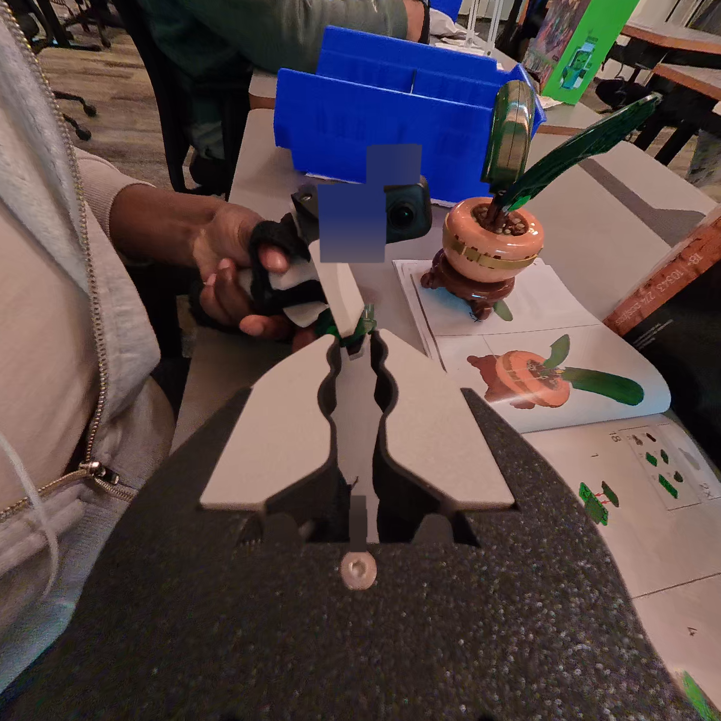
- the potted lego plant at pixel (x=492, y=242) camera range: 22.9 centimeters
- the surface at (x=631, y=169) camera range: 54.0 centimeters
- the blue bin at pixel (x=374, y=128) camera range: 34.1 centimeters
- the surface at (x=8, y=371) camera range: 12.8 centimeters
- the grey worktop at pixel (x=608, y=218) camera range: 42.5 centimeters
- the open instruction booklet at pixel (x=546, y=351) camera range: 25.9 centimeters
